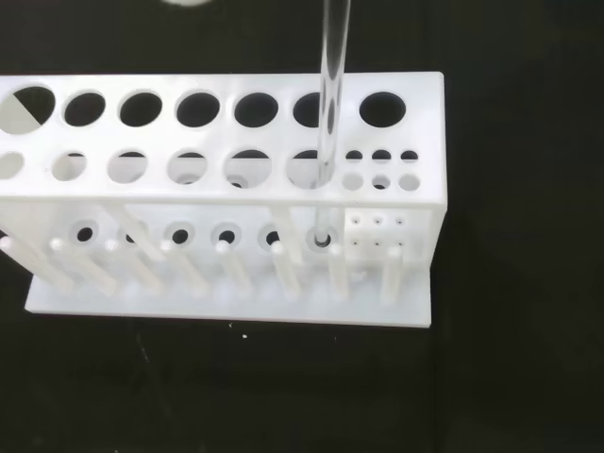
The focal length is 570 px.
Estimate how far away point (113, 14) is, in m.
0.43
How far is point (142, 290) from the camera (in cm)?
33.3
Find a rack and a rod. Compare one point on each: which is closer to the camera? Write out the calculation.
Rack: at (429, 124), depth ≈ 26.3 cm
Rod: at (333, 95), depth ≈ 20.8 cm
Comparison: 20.8 < 26.3
Closer to the camera: rod
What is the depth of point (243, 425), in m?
0.30
